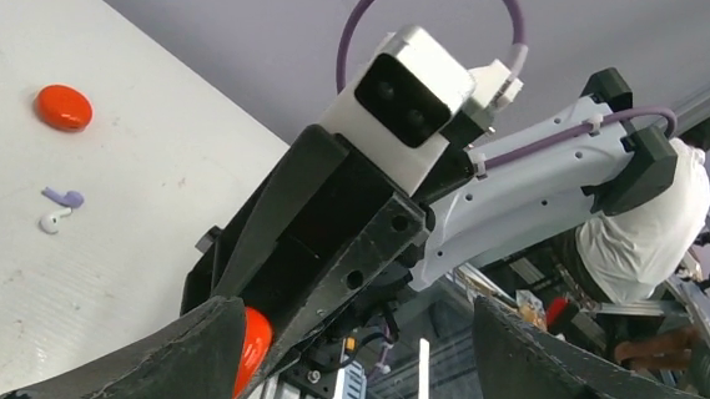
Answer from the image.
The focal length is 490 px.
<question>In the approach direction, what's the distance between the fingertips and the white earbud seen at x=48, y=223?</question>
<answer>19.8 centimetres along the approach axis.</answer>
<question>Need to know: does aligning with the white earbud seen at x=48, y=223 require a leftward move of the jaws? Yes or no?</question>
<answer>Yes.</answer>
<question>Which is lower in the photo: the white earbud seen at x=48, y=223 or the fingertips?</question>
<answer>The fingertips are lower in the photo.</answer>
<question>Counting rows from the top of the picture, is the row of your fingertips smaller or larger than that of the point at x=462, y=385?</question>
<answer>The row number is smaller for the fingertips.</answer>
